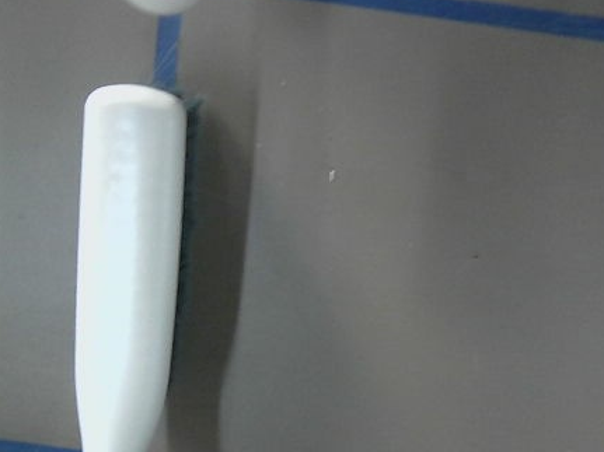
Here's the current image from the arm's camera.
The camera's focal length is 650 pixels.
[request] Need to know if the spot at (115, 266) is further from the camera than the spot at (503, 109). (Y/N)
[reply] N.
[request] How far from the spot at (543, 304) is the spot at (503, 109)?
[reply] Best guess: 93 millimeters.
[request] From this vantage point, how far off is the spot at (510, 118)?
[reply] That's 290 millimeters.
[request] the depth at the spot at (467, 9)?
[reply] The depth is 285 millimeters.
